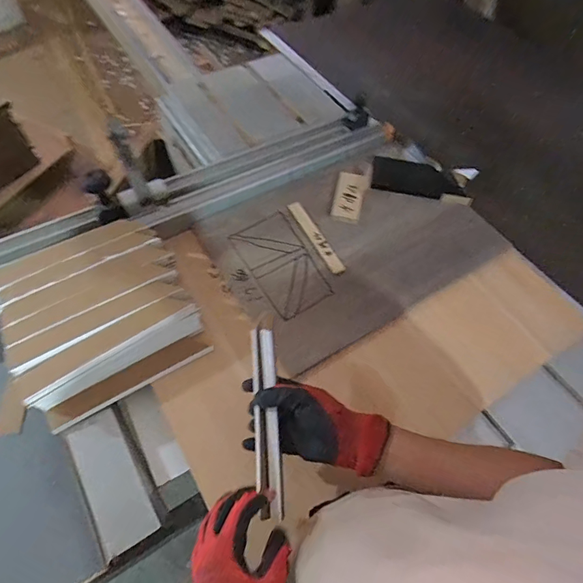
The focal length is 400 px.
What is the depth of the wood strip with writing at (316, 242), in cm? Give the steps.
Opposite edges: (292, 203), (340, 273)
Physical size ≈ 16.1 cm
Size in pixels = sqrt((340 - 292)^2 + (273 - 203)^2) = 85 px
Distance = focal length * physical size / size in pixels = 400 * 16.1 / 85 = 75.8 cm
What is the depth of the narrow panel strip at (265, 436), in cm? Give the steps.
Opposite edges: (262, 326), (271, 518)
Physical size ≈ 23.1 cm
Size in pixels = sqrt((271 - 262)^2 + (518 - 326)^2) = 192 px
Distance = focal length * physical size / size in pixels = 400 * 23.1 / 192 = 48.1 cm
